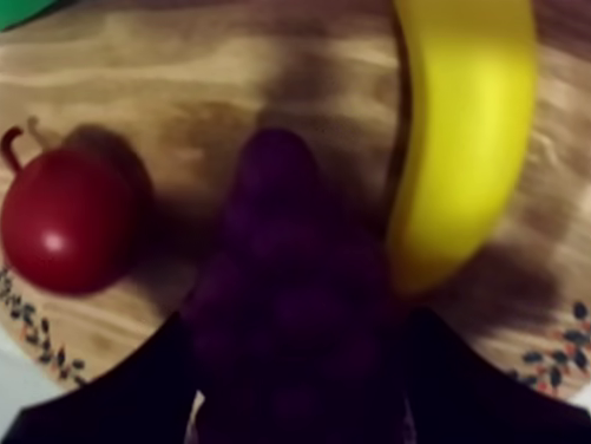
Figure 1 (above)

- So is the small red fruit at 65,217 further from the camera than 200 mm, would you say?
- no
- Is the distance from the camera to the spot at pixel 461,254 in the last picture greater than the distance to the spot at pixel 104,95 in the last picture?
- no
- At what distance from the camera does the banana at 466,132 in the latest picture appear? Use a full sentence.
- Along the camera's viewing axis, the banana at 466,132 in the latest picture is 92 mm out.
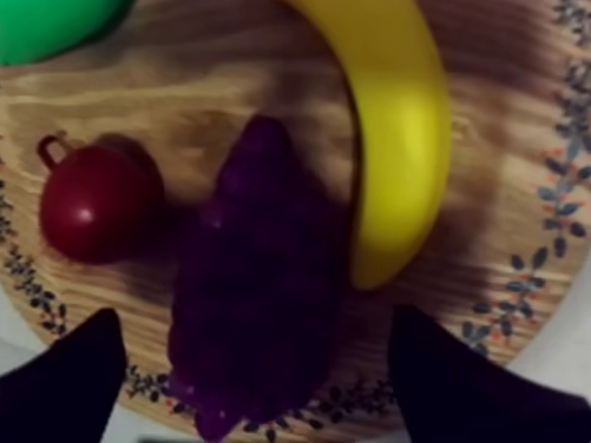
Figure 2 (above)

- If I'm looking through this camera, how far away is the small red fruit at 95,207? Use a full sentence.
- The small red fruit at 95,207 lies at roughly 150 mm from the camera.
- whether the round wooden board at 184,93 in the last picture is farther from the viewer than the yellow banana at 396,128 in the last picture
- yes
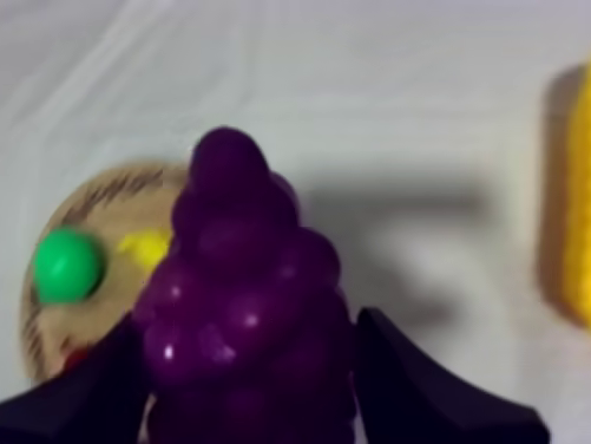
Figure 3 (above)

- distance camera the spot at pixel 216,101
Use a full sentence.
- The spot at pixel 216,101 appears at a camera distance of 406 mm.
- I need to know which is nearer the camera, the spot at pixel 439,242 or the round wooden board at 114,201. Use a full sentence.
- Depth-wise, of the spot at pixel 439,242 and the round wooden board at 114,201, the nearer is the spot at pixel 439,242.
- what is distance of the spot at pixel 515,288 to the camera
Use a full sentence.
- Along the camera's viewing axis, the spot at pixel 515,288 is 330 mm out.
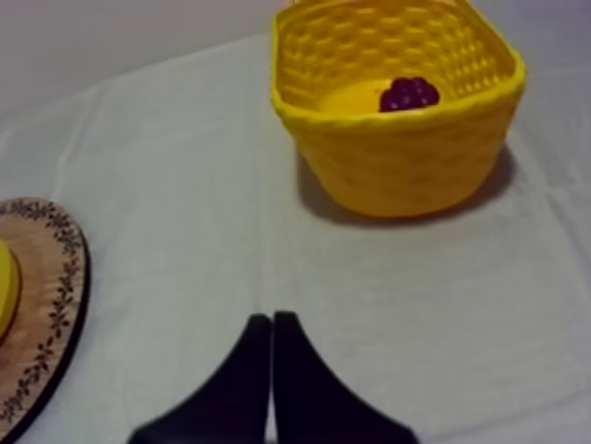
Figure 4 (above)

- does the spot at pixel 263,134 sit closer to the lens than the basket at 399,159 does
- no
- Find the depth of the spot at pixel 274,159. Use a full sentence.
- In this image, the depth of the spot at pixel 274,159 is roughly 414 mm.
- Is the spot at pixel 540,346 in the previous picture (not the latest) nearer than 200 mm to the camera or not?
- no
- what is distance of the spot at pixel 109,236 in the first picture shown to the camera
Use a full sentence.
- The spot at pixel 109,236 in the first picture shown lies at roughly 120 mm from the camera.
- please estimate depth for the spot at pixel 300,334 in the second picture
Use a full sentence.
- In camera coordinates, the spot at pixel 300,334 in the second picture has a depth of 149 mm.
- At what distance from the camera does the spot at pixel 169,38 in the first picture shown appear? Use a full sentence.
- The spot at pixel 169,38 in the first picture shown sits 130 mm from the camera.
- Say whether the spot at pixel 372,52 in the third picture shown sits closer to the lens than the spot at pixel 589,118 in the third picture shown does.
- no
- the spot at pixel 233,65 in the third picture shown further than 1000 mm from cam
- no
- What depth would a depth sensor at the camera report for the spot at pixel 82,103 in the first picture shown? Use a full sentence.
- The camera is separated from the spot at pixel 82,103 in the first picture shown by 142 mm.
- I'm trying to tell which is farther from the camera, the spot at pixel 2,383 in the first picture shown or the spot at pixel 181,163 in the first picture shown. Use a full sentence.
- Out of the spot at pixel 2,383 in the first picture shown and the spot at pixel 181,163 in the first picture shown, the one further from the camera is the spot at pixel 2,383 in the first picture shown.
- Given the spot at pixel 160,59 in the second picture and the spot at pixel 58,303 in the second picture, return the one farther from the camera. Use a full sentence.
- Between the spot at pixel 160,59 in the second picture and the spot at pixel 58,303 in the second picture, the one lying at greater depth is the spot at pixel 58,303 in the second picture.
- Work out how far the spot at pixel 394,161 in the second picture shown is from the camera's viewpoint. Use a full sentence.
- Looking through the camera, the spot at pixel 394,161 in the second picture shown is about 139 mm away.
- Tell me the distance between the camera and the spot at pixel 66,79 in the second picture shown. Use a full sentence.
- Judging by eye, the spot at pixel 66,79 in the second picture shown is 184 mm from the camera.
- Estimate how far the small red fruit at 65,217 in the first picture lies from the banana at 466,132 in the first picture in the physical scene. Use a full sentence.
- The estimated distance from the small red fruit at 65,217 in the first picture to the banana at 466,132 in the first picture is 102 mm.
